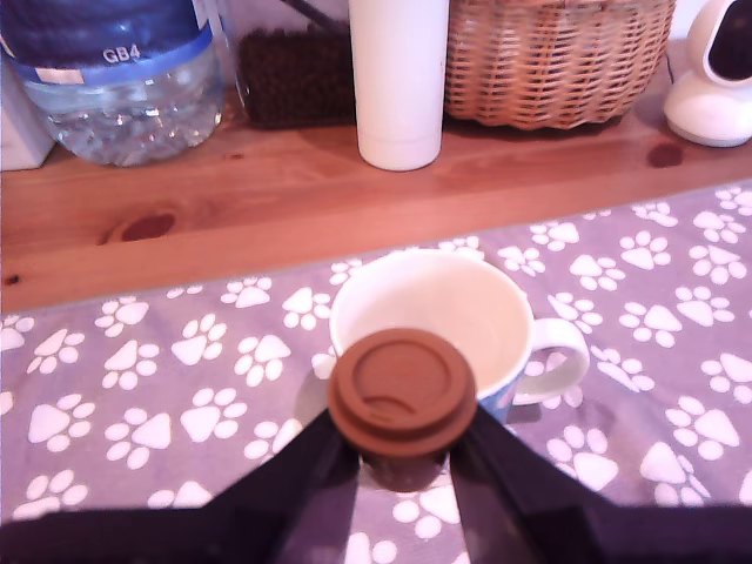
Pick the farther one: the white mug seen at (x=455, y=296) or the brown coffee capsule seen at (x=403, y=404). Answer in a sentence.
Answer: From the camera's viewpoint, the farther of the white mug seen at (x=455, y=296) and the brown coffee capsule seen at (x=403, y=404) is the white mug.
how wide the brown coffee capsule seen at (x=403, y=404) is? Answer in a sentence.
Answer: The width across the brown coffee capsule seen at (x=403, y=404) works out to 3 centimeters.
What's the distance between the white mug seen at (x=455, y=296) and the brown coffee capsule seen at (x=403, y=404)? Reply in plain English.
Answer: Straight-line distance, the white mug seen at (x=455, y=296) to the brown coffee capsule seen at (x=403, y=404): 15 centimeters.
